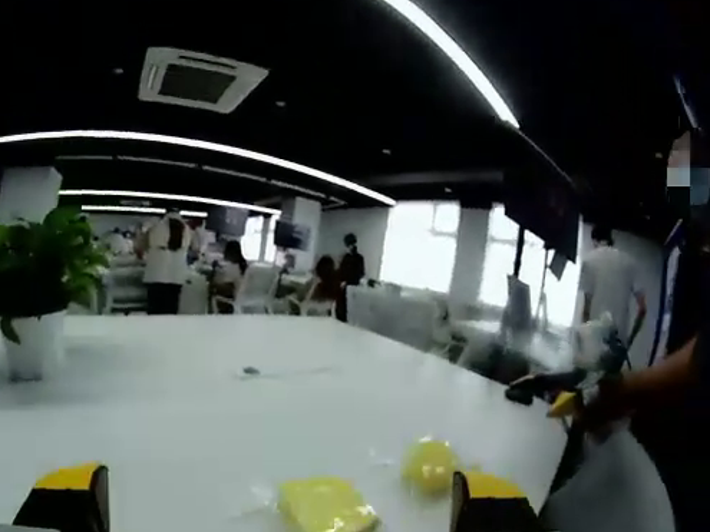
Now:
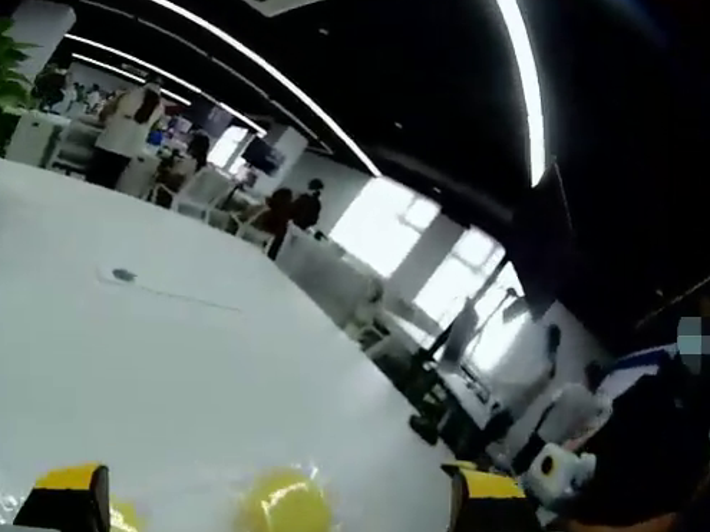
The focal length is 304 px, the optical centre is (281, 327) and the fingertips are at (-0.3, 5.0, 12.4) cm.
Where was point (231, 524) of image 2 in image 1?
[400, 481]
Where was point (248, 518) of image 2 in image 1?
[411, 474]
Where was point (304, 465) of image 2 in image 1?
[436, 439]
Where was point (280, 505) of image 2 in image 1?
[430, 462]
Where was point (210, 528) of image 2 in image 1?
[387, 488]
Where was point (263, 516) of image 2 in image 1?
[421, 471]
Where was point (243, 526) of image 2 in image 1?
[408, 480]
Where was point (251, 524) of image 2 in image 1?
[414, 477]
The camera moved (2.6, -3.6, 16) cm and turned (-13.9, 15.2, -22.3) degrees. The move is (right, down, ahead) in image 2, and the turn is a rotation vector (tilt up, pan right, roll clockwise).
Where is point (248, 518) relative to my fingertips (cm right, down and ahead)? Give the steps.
Same point in image 1: (411, 474)
Lens distortion: large, but it mostly cancels out here
With the camera's turn undone = (411, 474) rotated by (13.9, -15.2, 22.3) degrees = (276, 405)
Parallax in y = 405 - 518 = -113 px
Pixels from centre = 405 - 327 = 78 px
Depth = (focal length · move down - pixels from centre · move ahead) / parallax = (304 · (-3.6) - 78 · 16) / (-113) = (-1094.4 - 1248) / (-113) = -2342.4 / (-113) = 20.7 cm
Right of the camera ≈ -2.6 cm
Down from the camera ≈ 15.2 cm
Offset = (right, down, depth) - fingertips = (-2.6, 15.2, 20.7) - (-0.3, 5.0, 12.4) = (-2.3, 10.2, 8.3) cm
If I closed now, would that point be between the fingertips? no
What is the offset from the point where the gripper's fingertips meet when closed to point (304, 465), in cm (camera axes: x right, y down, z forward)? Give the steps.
Same point in image 1: (436, 439)
Lens distortion: too large to triangulate
Depth ≈ 34.5 cm
Right of the camera ≈ 2.9 cm
Down from the camera ≈ 16.9 cm
Offset = (right, down, depth) - fingertips = (2.9, 16.9, 34.5) - (-0.3, 5.0, 12.4) = (3.2, 11.9, 22.1) cm
If I closed now, would that point be between the fingertips? no
